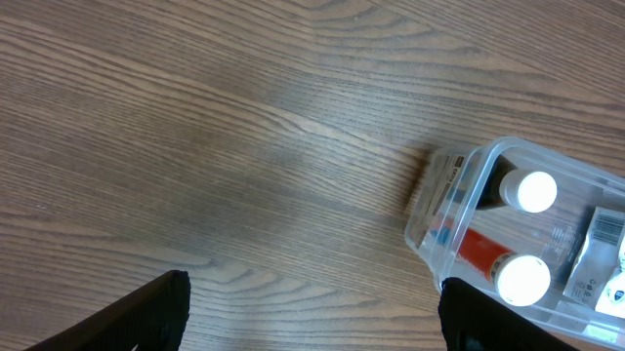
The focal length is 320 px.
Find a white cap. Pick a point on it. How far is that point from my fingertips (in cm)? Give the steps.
Where the fingertips would meet: pixel (310, 288), depth ≈ 9.5 cm
White cap: pixel (528, 188), depth ≈ 21.6 cm
Forward = object depth - fingertip depth = 21.6 - 9.5 = 12.1 cm
Right of the fingertips ≈ 14.9 cm
Down from the fingertips ≈ -2.5 cm
Total distance = sqrt(forward^2 + right^2 + down^2) = sqrt(12.1^2 + 14.9^2 + (-2.5)^2) = 19.4 cm
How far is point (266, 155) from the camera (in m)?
0.306
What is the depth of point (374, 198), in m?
0.326
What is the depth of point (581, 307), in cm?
34.0
